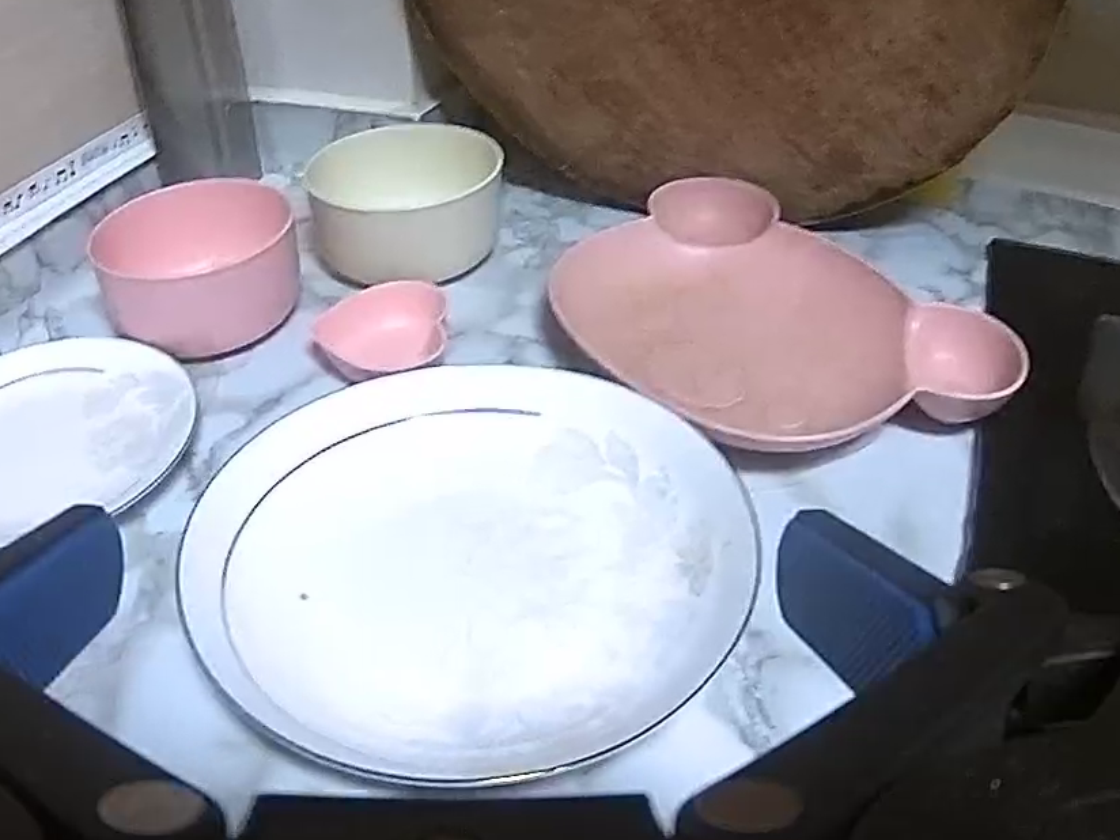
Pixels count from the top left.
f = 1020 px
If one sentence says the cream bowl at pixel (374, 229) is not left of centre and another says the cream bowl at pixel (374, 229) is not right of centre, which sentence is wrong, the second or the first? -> the first
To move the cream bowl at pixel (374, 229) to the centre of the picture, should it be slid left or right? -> right
